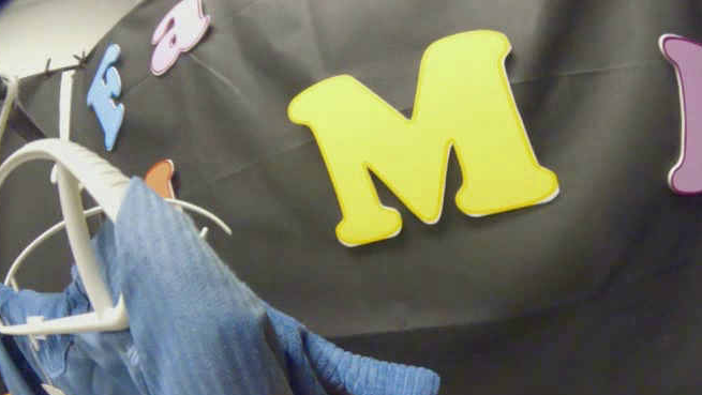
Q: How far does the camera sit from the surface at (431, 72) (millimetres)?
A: 455
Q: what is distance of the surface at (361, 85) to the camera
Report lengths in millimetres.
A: 499
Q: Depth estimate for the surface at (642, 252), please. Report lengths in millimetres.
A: 362
